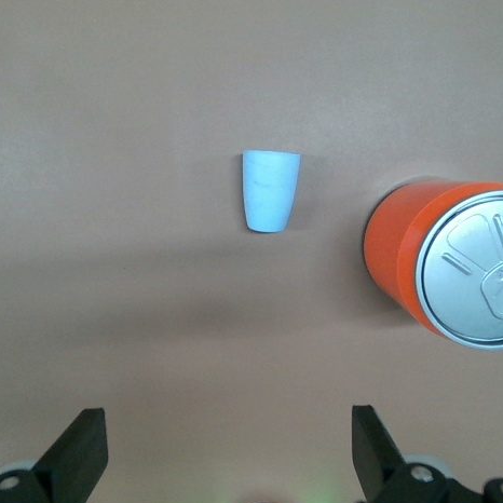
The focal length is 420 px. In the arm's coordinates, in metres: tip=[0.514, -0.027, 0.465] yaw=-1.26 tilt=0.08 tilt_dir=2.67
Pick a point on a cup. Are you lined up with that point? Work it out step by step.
Cup: pixel (271, 193)
Where the gripper would land: (265, 245)
Offset right in the image ≈ 0.010 m
Offset up in the image ≈ 0.078 m
Image right, in the arm's axes = (cos(yaw), sin(yaw)) = (cos(-1.26), sin(-1.26)) = (0.306, -0.952)
Image up, in the arm's axes = (-sin(yaw), cos(yaw)) = (0.952, 0.306)
Move = offset right · image right + offset up · image up = 0.010 · (0.306, -0.952) + 0.078 · (0.952, 0.306) = (0.077, 0.014) m
Target = tip + move = (0.514, -0.027) + (0.077, 0.014) = (0.591, -0.013) m
Length of the move = √(0.077² + 0.014²) = 0.078 m
Lined up (within 0.02 m)? 0.078 ≥ 0.02, so no
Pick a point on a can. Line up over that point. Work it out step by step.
Can: pixel (397, 252)
Where the gripper would land: (265, 245)
Offset right in the image ≈ 0.151 m
Offset up in the image ≈ 0.015 m
Image right, in the arm's axes = (cos(yaw), sin(yaw)) = (cos(-1.26), sin(-1.26)) = (0.306, -0.952)
Image up, in the arm's axes = (-sin(yaw), cos(yaw)) = (0.952, 0.306)
Move = offset right · image right + offset up · image up = 0.151 · (0.306, -0.952) + 0.015 · (0.952, 0.306) = (0.060, -0.139) m
Target = tip + move = (0.514, -0.027) + (0.060, -0.139) = (0.574, -0.166) m
Length of the move = √(0.060² + (-0.139)²) = 0.151 m
Lined up to begin with (within 0.02 m)? 0.151 ≥ 0.02, so no
